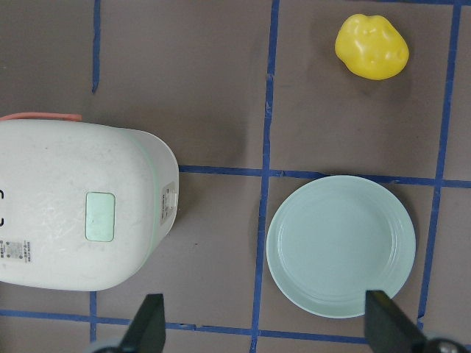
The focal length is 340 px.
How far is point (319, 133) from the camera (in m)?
0.477
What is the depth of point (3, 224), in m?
0.316
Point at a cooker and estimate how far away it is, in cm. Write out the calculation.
Position in the image: (74, 184)
Opposite edges: (89, 123), (89, 290)
Size in the image = 290 - 123 = 167 px
Actual size ≈ 16.0 cm
Depth = focal length · actual size / size in the image = 340 · 16.0 / 167 = 32.6 cm
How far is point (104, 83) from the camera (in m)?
0.484
